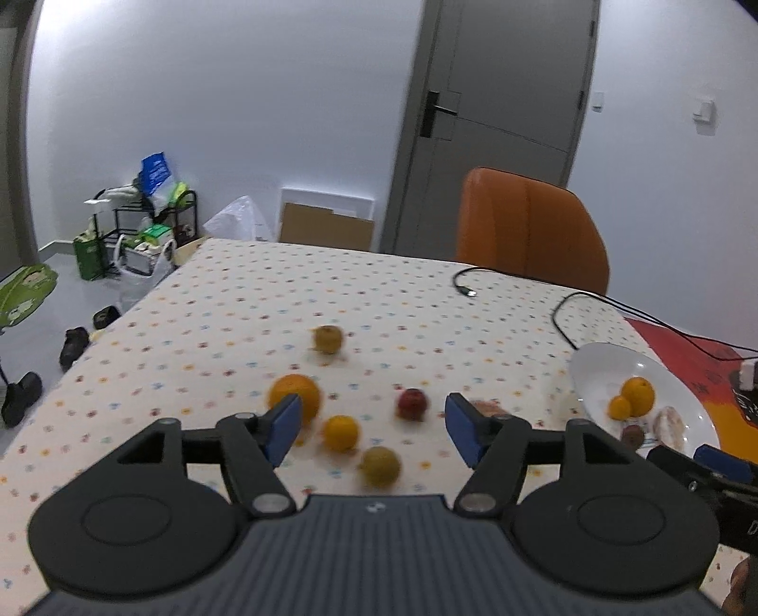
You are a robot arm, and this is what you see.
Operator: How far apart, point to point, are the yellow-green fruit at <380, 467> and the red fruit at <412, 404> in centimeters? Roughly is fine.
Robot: 7 cm
